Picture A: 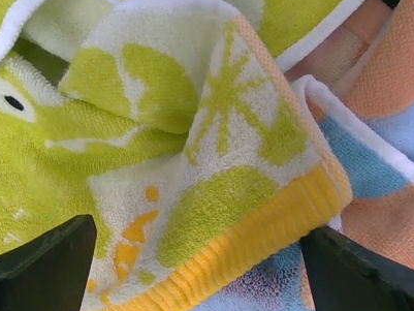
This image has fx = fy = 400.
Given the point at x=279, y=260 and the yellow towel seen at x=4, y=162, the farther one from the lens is the yellow towel seen at x=4, y=162.
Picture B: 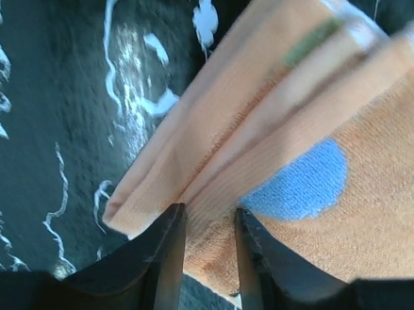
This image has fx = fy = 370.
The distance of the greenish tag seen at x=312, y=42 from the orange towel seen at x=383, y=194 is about 2.6 inches.
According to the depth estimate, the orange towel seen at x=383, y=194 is 5.6 inches from the camera.
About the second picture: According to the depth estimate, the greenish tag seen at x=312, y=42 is 4.8 inches from the camera.
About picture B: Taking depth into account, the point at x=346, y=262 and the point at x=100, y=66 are 5.1 inches apart.
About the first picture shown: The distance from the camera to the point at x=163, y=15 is 6.4 inches.
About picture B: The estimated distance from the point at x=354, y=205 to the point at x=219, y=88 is 2.8 inches.
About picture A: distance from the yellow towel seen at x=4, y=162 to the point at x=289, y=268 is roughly 6.1 inches
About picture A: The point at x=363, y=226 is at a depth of 6.5 inches.
